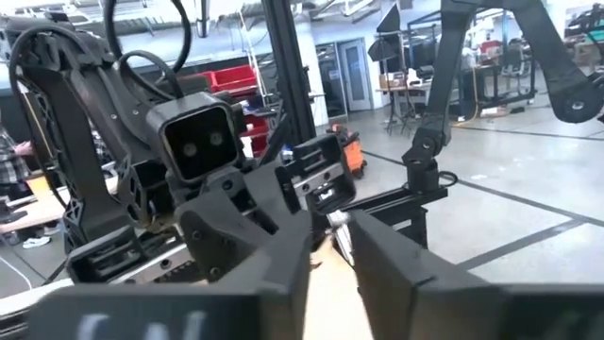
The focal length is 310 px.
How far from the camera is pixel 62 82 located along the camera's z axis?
1.201 feet

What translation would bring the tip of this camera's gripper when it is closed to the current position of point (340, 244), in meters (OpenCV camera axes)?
(0.048, 0.097, 0.390)

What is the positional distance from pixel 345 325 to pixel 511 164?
10.545 feet

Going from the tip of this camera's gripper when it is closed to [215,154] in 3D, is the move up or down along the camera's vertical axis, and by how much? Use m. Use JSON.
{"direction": "up", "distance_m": 0.031}

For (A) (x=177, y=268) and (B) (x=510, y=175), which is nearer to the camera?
(A) (x=177, y=268)

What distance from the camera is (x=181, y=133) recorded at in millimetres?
185

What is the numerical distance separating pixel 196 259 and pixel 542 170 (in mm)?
3285

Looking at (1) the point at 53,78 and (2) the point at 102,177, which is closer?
(1) the point at 53,78

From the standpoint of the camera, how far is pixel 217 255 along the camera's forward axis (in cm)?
16.4

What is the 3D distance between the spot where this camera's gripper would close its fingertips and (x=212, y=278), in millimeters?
94

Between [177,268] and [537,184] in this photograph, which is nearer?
[177,268]

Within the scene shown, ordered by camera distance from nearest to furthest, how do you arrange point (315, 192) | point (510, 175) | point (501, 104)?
1. point (315, 192)
2. point (510, 175)
3. point (501, 104)

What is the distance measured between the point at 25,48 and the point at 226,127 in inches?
11.29

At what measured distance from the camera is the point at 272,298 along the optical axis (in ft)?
0.158

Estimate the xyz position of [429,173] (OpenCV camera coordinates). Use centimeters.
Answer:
(24.9, 0.1, 60.7)

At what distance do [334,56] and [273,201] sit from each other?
16.242ft

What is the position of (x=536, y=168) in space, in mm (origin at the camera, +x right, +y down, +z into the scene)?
(2069, -38, 2698)

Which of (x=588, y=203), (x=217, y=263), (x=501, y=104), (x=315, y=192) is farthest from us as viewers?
(x=501, y=104)

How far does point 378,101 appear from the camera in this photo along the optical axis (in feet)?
16.020

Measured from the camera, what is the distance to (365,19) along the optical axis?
459.7 cm

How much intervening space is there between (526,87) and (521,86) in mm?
72

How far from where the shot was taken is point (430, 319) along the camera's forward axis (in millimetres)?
54

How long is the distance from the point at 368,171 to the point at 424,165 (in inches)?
112.13

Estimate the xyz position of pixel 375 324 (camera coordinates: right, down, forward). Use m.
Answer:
(0.019, 0.042, 0.084)

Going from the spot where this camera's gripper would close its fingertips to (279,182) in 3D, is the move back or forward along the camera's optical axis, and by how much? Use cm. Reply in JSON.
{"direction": "forward", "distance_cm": 8.1}

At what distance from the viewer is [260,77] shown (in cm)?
372.2

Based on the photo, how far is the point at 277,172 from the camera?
0.194m
